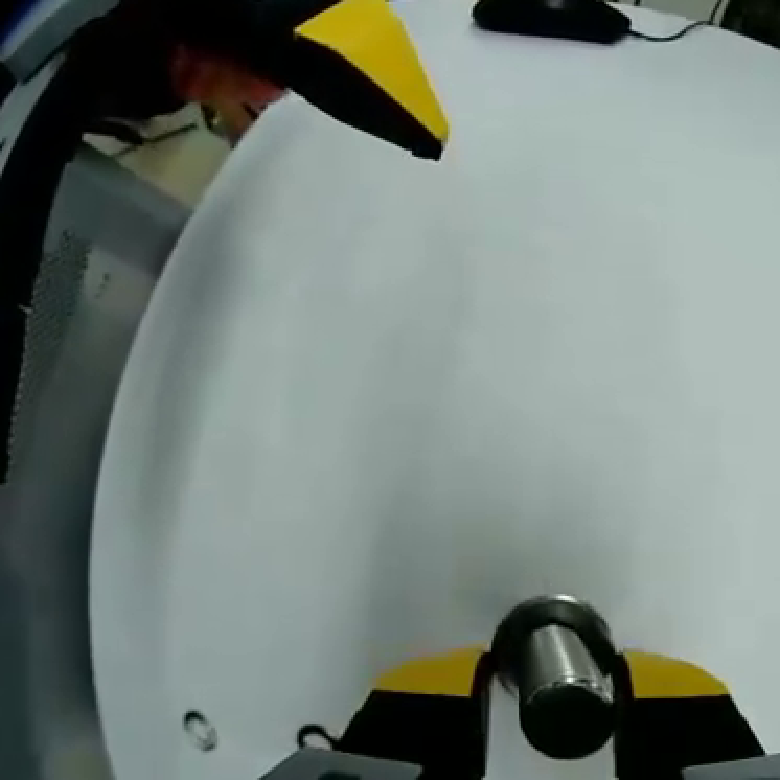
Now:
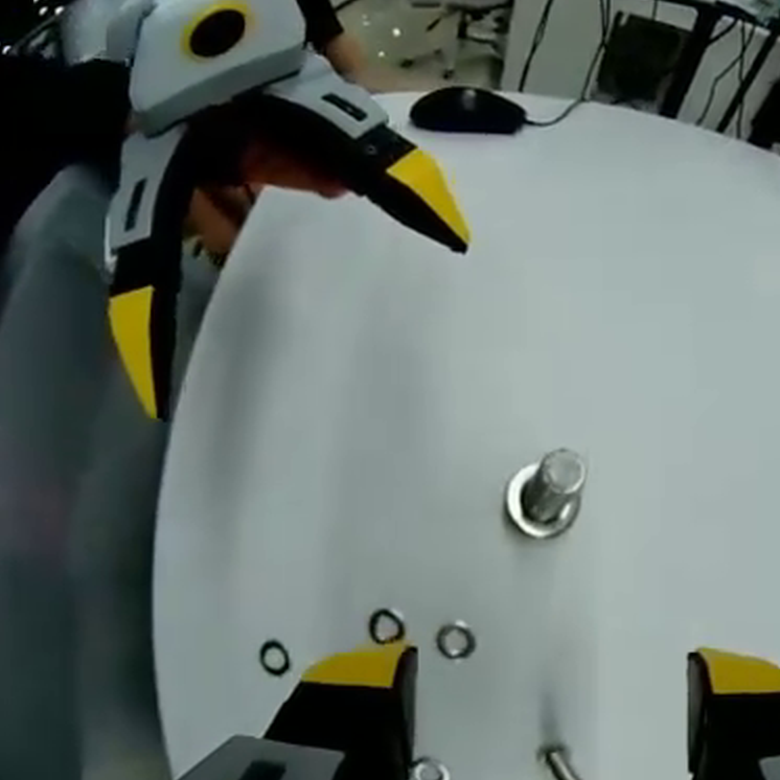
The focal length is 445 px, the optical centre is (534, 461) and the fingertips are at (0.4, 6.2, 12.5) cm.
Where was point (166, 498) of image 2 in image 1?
[101, 509]
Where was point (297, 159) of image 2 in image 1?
[221, 57]
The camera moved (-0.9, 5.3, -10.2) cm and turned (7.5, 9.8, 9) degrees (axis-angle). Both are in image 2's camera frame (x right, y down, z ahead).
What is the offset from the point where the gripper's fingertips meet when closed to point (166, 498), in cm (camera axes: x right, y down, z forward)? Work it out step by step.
Same point in image 1: (101, 509)
Lens distortion: too large to triangulate
Depth by eye ~ 19.5 cm
Right of the camera ~ -21.7 cm
Down from the camera ~ 2.2 cm
Offset = (right, down, depth) - fingertips = (-21.7, 2.2, 19.5) - (0.4, 6.2, 12.5) = (-22.1, -4.0, 7.0) cm
If I closed now, would that point be between the fingertips? no
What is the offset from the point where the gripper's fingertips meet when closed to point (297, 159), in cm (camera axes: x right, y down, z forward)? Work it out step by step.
Same point in image 1: (221, 57)
Lens distortion: too large to triangulate
Depth by eye ~ 15.7 cm
Right of the camera ~ -11.5 cm
Down from the camera ~ -14.8 cm
Offset = (right, down, depth) - fingertips = (-11.5, -14.8, 15.7) - (0.4, 6.2, 12.5) = (-11.9, -21.0, 3.2) cm
If I closed now, would that point be between the fingertips? no
